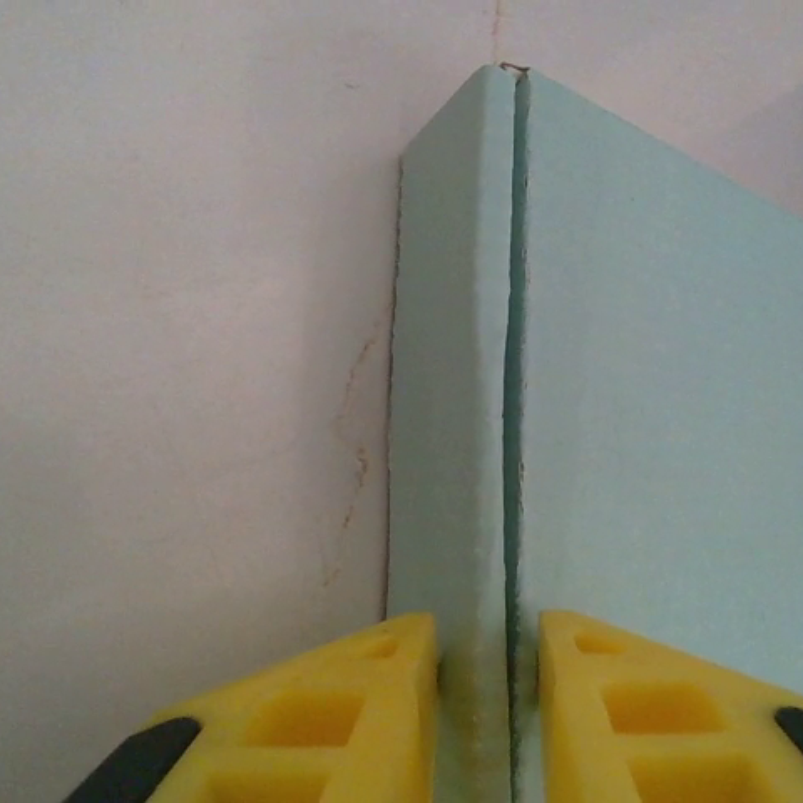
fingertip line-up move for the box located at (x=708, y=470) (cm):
right by 4.2, then up by 0.7
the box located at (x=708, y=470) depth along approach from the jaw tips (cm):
3.6
